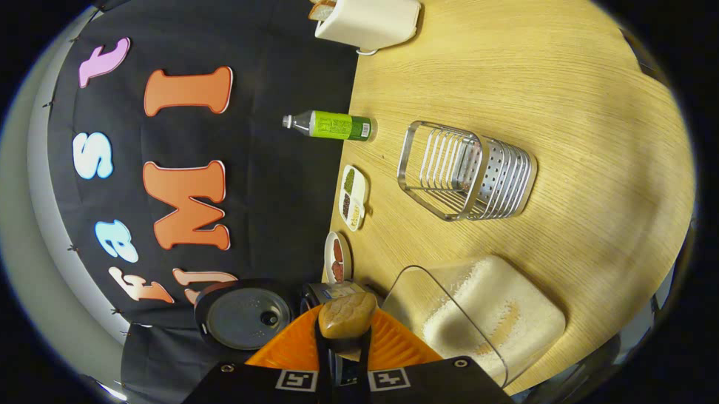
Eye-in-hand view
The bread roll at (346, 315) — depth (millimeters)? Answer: 107
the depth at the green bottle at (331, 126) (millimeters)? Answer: 449
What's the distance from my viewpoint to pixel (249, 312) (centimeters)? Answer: 40.4
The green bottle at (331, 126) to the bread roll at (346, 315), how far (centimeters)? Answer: 41.9
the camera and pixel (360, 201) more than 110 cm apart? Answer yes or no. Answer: No.
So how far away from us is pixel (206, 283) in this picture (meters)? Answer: 0.783
